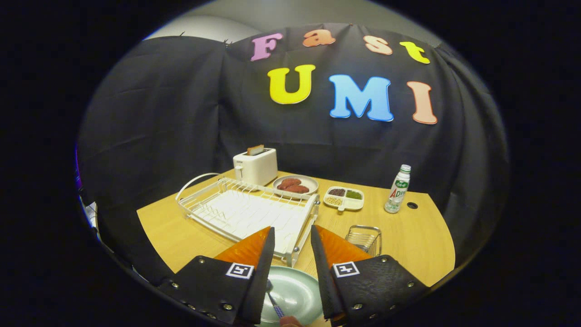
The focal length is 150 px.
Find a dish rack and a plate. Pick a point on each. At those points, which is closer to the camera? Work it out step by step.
Dish rack: at (237, 207), depth ≈ 47.2 cm
Plate: at (309, 183), depth ≈ 69.6 cm
Compare the depths: 47.2 < 69.6
Answer: dish rack
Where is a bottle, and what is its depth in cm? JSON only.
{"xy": [398, 190], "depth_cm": 41.3}
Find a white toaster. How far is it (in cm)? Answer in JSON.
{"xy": [255, 167], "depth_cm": 59.0}
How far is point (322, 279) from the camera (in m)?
0.061
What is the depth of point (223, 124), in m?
1.006
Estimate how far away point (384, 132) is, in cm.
66.6
